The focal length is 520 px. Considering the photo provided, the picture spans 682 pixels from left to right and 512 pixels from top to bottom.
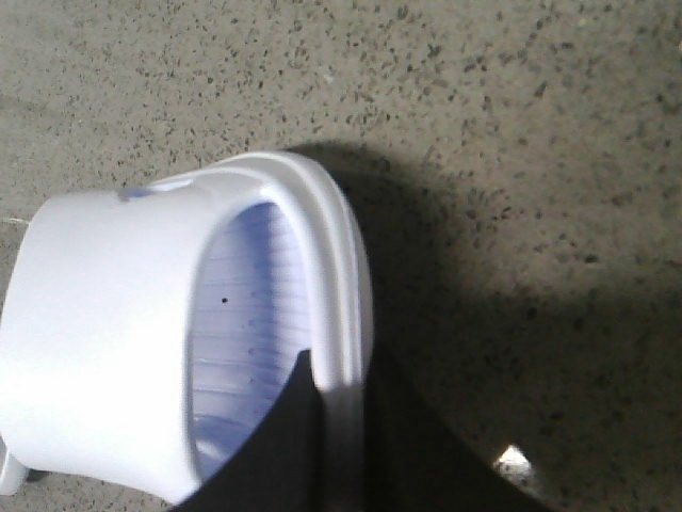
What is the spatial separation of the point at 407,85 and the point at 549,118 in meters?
0.043

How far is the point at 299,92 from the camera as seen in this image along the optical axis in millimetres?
179

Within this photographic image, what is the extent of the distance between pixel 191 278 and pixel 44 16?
287 mm

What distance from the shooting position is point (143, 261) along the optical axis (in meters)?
0.132

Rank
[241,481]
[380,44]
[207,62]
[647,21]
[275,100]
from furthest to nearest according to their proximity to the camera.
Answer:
[207,62], [275,100], [380,44], [647,21], [241,481]

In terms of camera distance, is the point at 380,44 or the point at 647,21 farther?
the point at 380,44

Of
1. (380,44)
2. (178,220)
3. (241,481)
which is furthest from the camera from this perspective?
(380,44)

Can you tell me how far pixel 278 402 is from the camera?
0.090m

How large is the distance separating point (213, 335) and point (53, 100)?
0.727 ft

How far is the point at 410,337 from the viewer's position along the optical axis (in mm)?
145

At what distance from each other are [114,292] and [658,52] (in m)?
0.137

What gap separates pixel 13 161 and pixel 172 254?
27.2 cm

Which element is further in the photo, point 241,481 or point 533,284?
point 533,284

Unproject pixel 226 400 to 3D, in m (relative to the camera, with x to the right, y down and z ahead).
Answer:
(-0.036, 0.046, 0.157)

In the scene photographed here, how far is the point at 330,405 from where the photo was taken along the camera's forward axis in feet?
0.297

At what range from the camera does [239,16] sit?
20.3cm

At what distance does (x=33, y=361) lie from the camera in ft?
0.441

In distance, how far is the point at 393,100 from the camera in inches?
6.07

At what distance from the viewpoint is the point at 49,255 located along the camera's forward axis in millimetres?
144

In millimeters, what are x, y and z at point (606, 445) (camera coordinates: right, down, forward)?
(56, 43, 113)

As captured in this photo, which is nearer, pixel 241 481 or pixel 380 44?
pixel 241 481

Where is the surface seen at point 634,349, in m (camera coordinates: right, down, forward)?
(0.061, 0.022, 0.111)
